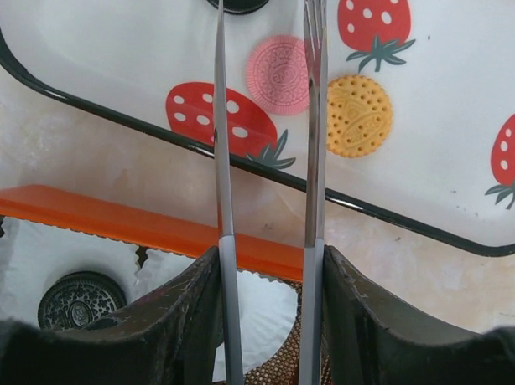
Question: Which side edge, right or left, would the orange cookie at 358,100 leave the frame through if it took the shortest horizontal path out?
Answer: right

Question: To reach the pink cookie at 277,73 starting at the orange cookie at 358,100, which would be the wrong way to move in the image, right or left?
Answer: right

